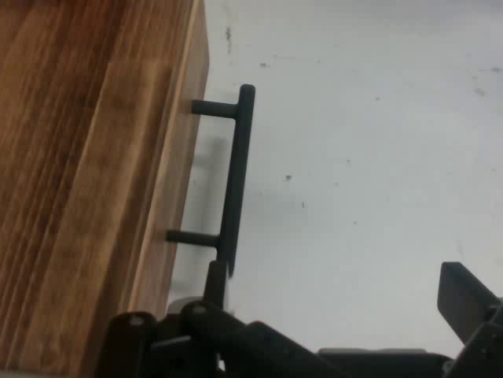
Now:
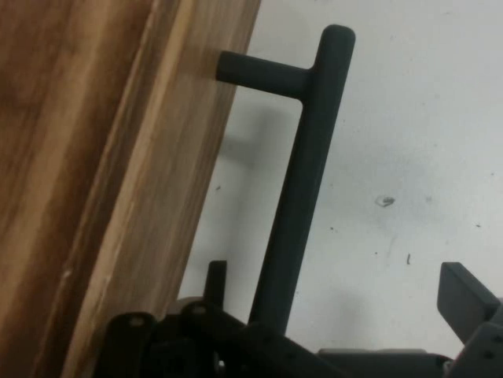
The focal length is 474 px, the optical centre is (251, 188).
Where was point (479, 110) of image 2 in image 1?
[327, 129]
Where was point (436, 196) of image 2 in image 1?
[312, 172]
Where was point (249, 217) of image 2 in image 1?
[213, 194]
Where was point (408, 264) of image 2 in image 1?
[302, 207]
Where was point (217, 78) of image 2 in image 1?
[192, 112]
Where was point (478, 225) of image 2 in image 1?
[335, 183]
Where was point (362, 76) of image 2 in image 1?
[265, 118]
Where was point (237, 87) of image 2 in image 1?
[198, 129]
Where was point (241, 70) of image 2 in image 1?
[203, 107]
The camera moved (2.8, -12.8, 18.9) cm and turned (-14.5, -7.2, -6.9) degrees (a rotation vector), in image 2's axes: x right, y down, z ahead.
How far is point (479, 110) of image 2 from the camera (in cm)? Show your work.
In image 1: (327, 129)
Lens distortion: small
Without the rotation = (327, 129) rotated by (14.5, 7.2, 6.9) degrees = (412, 11)
Parallax in y = 11 − 110 = -99 px
Pixels from centre = 11 − 188 = -177 px
Depth = (focal length × move down − pixels from centre × move ahead) ÷ parallax = (474 × (-12.8) − (-177) × 18.9) ÷ (-99) = (-6067.2 − (-3345.3)) ÷ (-99) = -2721.9 ÷ (-99) = 27.5 cm
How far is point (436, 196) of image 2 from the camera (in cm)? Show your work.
In image 1: (312, 172)
Lens distortion: small
Without the rotation = (312, 172) rotated by (14.5, 7.2, 6.9) degrees = (387, 58)
Parallax in y = 58 − 196 = -138 px
Pixels from centre = 58 − 188 = -130 px
Depth = (focal length × move down − pixels from centre × move ahead) ÷ parallax = (474 × (-12.8) − (-130) × 18.9) ÷ (-138) = (-6067.2 − (-2457)) ÷ (-138) = -3610.2 ÷ (-138) = 26.2 cm
